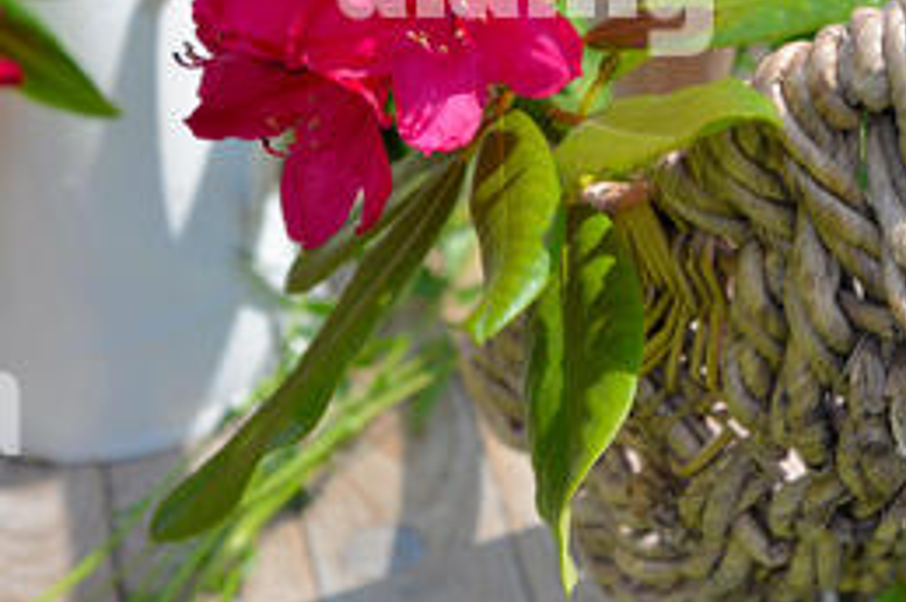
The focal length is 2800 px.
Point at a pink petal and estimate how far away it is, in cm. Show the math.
Pixel: (246, 99)
Edge pixels: (190, 117), (306, 89)
Span in the image = √((306 - 190)² + (117 - 89)²) = 119 px
Physical span ≈ 3.2 cm
Depth = focal length · physical span / span in the image = 2800 · 3.2 / 119 = 75.3 cm
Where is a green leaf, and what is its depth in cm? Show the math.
Pixel: (582, 369)
Edge pixels: (564, 586), (599, 215)
Span in the image = √((599 - 564)² + (586 - 215)²) = 373 px
Physical span ≈ 10.0 cm
Depth = focal length · physical span / span in the image = 2800 · 10.0 / 373 = 75.1 cm
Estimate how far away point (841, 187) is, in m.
0.73
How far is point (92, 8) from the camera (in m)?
0.97
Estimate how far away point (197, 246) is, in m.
1.02
